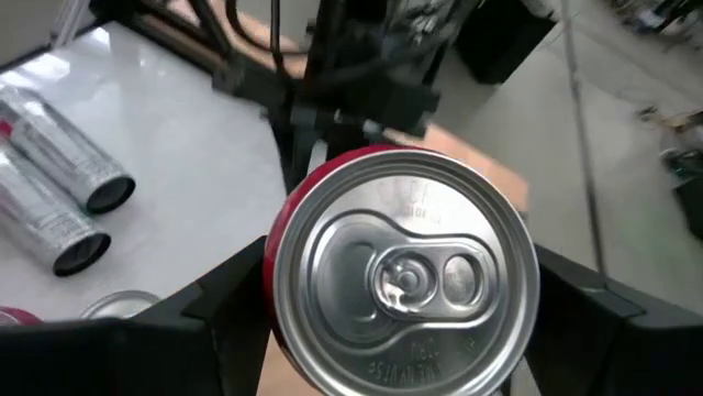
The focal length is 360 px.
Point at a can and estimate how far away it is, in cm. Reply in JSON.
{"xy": [401, 268], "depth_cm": 7.5}
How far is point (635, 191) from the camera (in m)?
2.535
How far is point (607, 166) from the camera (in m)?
2.597
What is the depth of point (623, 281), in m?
1.943
